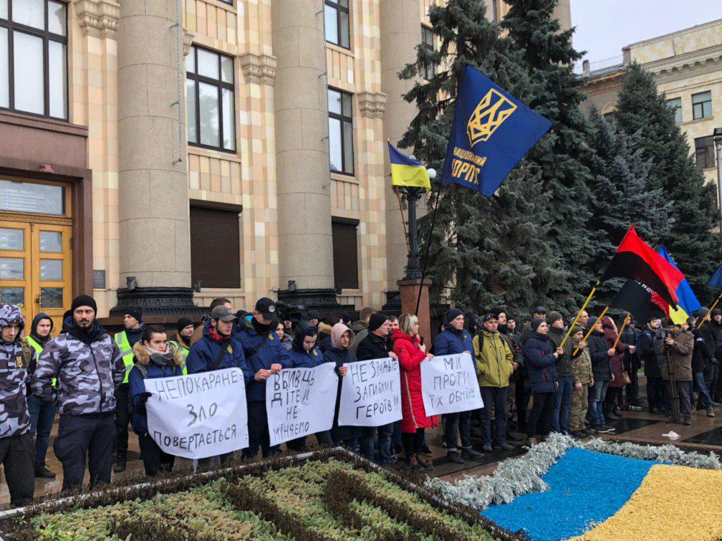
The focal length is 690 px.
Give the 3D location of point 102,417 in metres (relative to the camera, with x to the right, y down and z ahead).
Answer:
(-2.34, 1.33, 6.20)

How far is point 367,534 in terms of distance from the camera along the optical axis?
497cm

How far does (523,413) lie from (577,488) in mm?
4277

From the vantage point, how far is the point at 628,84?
32.7 meters

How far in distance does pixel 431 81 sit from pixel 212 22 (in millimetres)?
6231

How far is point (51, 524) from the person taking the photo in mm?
4491

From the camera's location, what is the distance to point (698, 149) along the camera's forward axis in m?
48.4

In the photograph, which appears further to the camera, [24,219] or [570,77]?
[570,77]

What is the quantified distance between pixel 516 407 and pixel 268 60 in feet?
40.8

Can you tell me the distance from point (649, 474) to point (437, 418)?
3.02 m

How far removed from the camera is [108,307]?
615 inches

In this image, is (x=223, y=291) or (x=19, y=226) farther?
(x=223, y=291)

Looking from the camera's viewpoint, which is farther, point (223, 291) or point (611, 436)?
point (223, 291)

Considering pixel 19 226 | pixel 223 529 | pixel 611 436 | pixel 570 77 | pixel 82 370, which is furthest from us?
pixel 570 77

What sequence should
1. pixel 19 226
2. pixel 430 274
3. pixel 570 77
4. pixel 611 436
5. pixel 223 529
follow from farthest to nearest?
pixel 570 77, pixel 430 274, pixel 19 226, pixel 611 436, pixel 223 529

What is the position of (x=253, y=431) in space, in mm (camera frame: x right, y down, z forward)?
(-1196, 1803, 7639)

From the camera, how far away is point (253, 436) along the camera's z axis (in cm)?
762

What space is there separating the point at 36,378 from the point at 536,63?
70.4 feet

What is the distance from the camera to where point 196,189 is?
59.2 ft

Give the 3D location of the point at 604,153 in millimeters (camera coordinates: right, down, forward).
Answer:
(9751, -4661, 27400)

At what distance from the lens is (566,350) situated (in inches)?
446

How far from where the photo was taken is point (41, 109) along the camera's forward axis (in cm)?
1514

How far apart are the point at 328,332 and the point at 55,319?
7911mm
